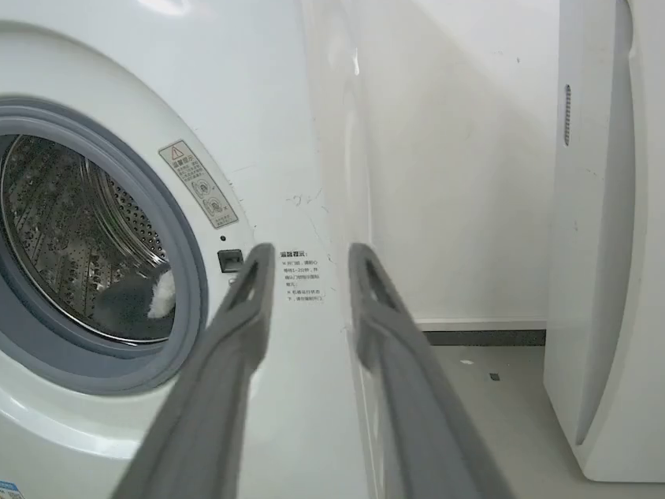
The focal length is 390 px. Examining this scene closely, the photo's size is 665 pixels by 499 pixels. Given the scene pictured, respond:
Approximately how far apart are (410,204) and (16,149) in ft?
2.21

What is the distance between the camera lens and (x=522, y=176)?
76.9cm

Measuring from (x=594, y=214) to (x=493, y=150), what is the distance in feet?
1.02

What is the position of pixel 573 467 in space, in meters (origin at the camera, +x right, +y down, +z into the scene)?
(0.389, 0.351, 0.651)

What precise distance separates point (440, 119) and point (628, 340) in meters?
0.47

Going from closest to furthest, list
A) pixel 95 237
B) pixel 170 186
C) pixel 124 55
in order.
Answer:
pixel 124 55 < pixel 170 186 < pixel 95 237

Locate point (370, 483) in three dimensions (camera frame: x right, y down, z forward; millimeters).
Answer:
(40, 245, 416)

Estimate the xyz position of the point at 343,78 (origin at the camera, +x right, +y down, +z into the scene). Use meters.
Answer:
(0.013, -0.200, 0.446)

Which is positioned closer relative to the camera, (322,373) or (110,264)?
(322,373)

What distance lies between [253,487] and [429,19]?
77.3cm

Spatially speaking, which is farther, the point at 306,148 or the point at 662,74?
the point at 662,74

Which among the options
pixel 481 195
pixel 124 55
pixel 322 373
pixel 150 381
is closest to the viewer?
pixel 124 55

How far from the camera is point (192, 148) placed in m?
0.31

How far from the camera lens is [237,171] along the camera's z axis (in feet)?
0.96

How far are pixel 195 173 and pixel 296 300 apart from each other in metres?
0.14

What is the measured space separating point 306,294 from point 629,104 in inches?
15.41

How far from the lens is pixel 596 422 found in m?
0.57

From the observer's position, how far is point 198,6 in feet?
0.82

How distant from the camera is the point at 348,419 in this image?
1.249 ft

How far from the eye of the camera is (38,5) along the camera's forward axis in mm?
265

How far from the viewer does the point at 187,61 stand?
0.27 meters

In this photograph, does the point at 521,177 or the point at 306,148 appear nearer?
the point at 306,148

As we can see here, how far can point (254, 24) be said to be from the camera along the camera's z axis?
251 millimetres
